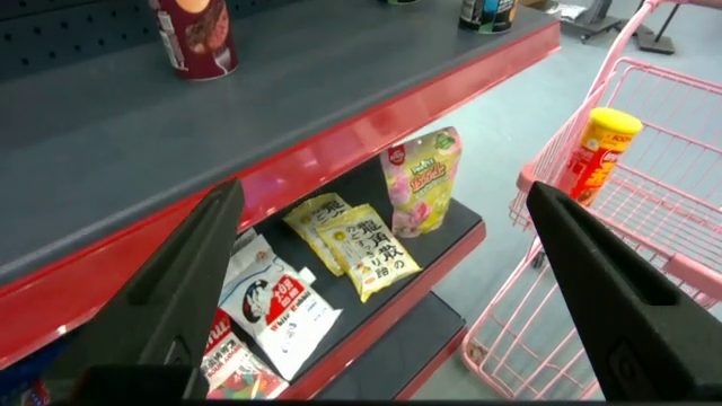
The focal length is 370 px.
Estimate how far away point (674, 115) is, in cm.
216.4
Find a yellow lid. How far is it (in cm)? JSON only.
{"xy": [607, 117], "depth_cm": 52.7}
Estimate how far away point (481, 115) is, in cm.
206.2
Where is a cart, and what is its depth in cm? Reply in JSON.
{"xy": [549, 367], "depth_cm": 103.0}
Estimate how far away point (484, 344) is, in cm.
107.0
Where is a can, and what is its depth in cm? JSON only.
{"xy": [194, 21], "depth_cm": 33.5}
